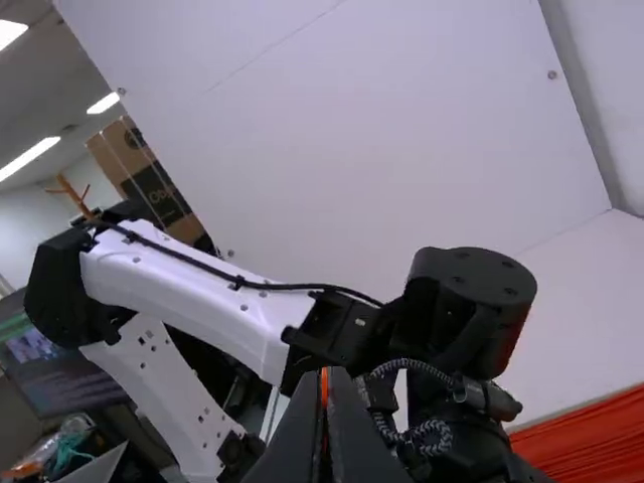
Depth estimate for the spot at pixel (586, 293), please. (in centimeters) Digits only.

63.6

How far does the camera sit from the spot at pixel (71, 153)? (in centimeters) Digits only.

381.4

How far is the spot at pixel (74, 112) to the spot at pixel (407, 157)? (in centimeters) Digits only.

396.4

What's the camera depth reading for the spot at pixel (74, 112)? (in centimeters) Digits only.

366.5

